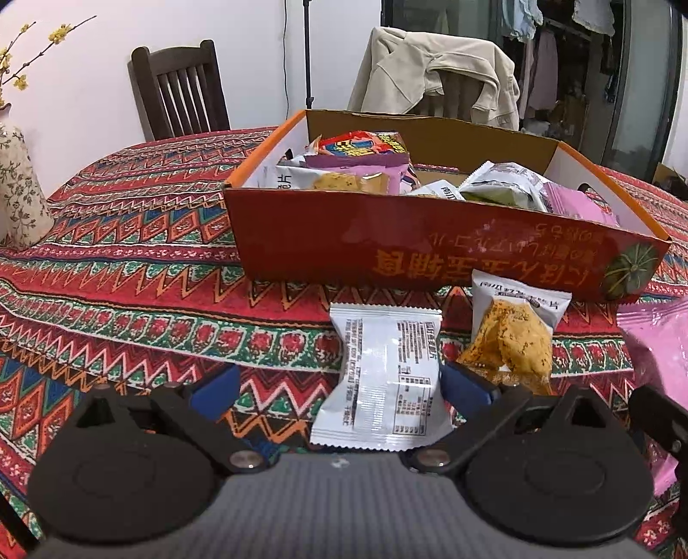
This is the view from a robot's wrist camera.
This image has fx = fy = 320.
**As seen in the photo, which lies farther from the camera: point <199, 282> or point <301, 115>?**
Point <301, 115>.

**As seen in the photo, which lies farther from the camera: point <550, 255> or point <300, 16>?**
Point <300, 16>.

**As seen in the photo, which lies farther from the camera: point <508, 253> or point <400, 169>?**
Point <400, 169>.

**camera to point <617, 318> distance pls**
18.2 cm.

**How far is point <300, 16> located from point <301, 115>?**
143.4 cm.

